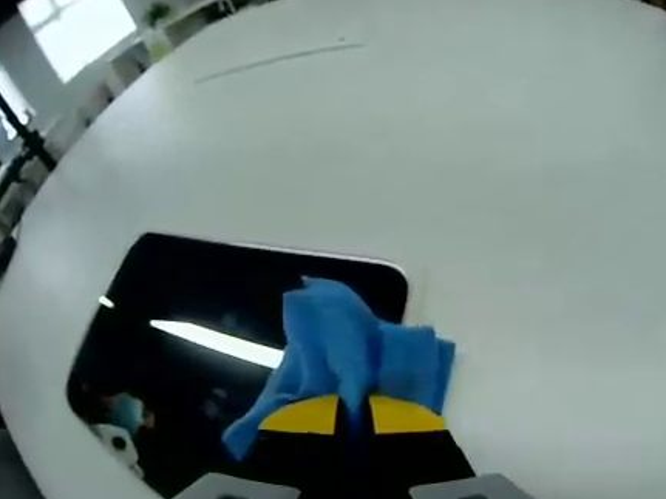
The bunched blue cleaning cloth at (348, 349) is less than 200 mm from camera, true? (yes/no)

Yes

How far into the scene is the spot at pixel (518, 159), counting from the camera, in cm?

18.4 cm

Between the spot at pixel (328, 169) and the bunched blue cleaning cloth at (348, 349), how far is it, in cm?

14.6 cm

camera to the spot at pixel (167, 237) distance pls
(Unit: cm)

23.0 cm

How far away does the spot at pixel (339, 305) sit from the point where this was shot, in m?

0.127 m

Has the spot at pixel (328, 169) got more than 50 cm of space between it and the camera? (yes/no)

No

